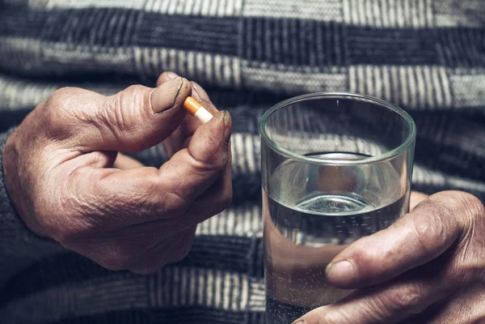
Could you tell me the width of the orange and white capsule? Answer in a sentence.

The estimated width of the orange and white capsule is 0.7 centimetres.

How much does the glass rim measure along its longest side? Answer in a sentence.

The longest measurement of the glass rim is around 7.0 centimetres.

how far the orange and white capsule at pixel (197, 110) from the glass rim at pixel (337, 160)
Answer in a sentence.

Taking depth into account, the orange and white capsule at pixel (197, 110) and the glass rim at pixel (337, 160) are 7.4 centimetres apart.

